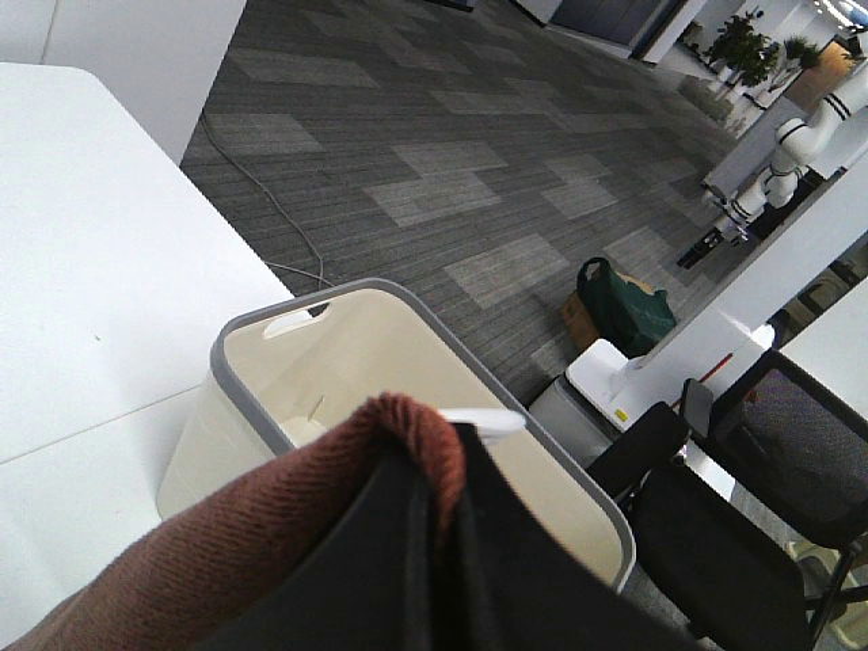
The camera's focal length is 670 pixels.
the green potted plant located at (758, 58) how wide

Roughly 32.5 cm

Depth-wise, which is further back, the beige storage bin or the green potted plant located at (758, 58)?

The green potted plant

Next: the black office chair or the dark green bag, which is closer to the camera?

The black office chair

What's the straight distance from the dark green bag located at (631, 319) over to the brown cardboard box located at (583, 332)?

Roughly 26.6 cm

